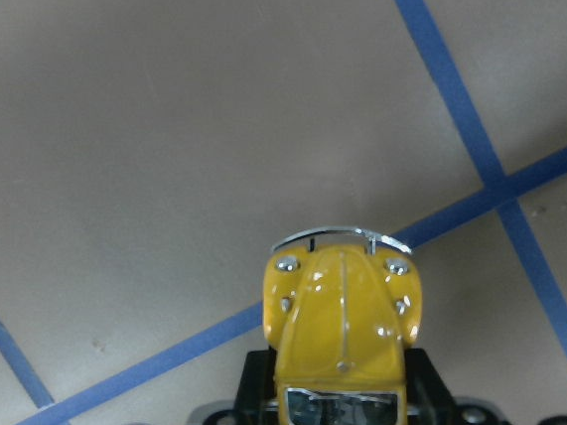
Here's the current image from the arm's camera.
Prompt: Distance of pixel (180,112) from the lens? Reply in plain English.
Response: That's 0.201 metres.

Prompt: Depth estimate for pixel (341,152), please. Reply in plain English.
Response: It's about 0.197 metres away.

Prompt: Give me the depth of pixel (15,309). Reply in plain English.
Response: I'd estimate 0.224 metres.

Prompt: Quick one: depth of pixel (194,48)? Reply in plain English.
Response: It's 0.195 metres away.

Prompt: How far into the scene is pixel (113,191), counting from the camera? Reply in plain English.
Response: The camera is 0.210 metres from pixel (113,191).

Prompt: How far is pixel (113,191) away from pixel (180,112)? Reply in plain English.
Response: About 0.047 metres, straight-line.

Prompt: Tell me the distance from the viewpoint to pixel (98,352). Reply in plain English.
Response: It's about 0.224 metres away.

